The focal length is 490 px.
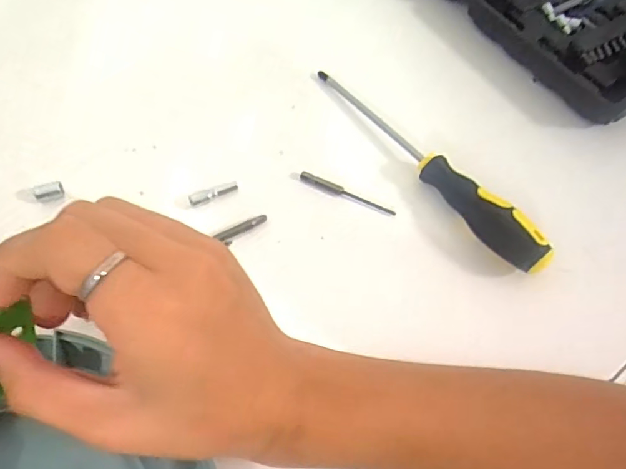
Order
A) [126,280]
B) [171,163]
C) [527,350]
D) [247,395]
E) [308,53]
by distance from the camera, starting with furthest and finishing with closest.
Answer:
1. [308,53]
2. [171,163]
3. [527,350]
4. [247,395]
5. [126,280]

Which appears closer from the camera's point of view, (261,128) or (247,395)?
(247,395)

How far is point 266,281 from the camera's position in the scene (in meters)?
0.327

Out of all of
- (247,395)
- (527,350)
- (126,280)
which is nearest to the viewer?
(126,280)

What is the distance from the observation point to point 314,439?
21.5 centimetres

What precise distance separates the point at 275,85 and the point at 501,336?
255 mm

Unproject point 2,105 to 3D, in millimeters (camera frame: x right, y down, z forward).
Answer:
(-242, -100, 385)

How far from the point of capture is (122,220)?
7.51 inches

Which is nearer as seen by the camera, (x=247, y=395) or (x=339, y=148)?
(x=247, y=395)

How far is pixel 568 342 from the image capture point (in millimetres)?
309

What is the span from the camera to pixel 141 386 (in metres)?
0.181

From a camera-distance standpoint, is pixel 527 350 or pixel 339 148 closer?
pixel 527 350

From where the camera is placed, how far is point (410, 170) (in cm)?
36.6

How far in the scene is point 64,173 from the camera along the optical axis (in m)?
0.361

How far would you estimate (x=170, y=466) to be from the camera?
0.269 m

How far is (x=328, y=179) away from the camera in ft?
1.189

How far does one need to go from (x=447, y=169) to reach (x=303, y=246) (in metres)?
0.113

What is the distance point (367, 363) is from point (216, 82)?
0.896ft

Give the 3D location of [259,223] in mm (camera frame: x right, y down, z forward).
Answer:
(-37, -8, 344)

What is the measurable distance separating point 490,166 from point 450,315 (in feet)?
0.408

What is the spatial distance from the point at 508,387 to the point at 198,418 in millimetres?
147

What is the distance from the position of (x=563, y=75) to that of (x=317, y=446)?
34.8 centimetres

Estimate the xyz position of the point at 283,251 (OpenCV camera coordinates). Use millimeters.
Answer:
(-20, 12, 338)
